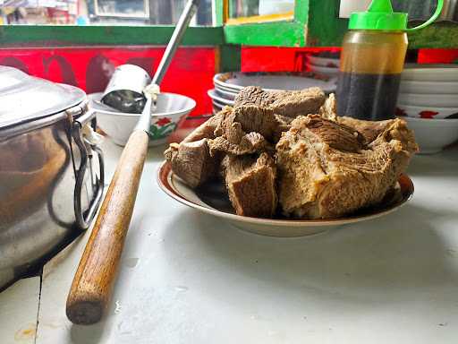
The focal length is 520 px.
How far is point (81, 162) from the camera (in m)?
0.441
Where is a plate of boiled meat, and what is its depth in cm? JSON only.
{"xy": [290, 164], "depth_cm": 44.4}
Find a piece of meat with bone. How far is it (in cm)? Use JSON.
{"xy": [337, 167], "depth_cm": 41.3}
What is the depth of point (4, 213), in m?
0.378
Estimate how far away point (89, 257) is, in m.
0.378
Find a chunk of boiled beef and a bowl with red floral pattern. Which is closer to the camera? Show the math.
Chunk of boiled beef: at (283, 100), depth: about 54.3 cm
Bowl with red floral pattern: at (129, 121), depth: about 65.9 cm
Compare the depths: 54.3 < 65.9
Answer: chunk of boiled beef
